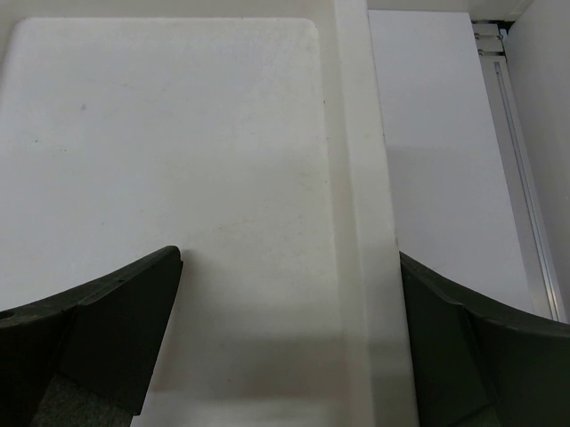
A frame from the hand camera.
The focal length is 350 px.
camera range gap point (x=389, y=100) over point (x=381, y=365)	36.0 cm
camera range gap point (x=556, y=44) over point (x=323, y=398)	32.8 cm
camera range gap point (x=490, y=16) over point (x=435, y=253)	11.8 cm
point (x=179, y=289) depth value	14.9 cm
point (x=381, y=365) distance from point (x=389, y=100)	42.3 cm
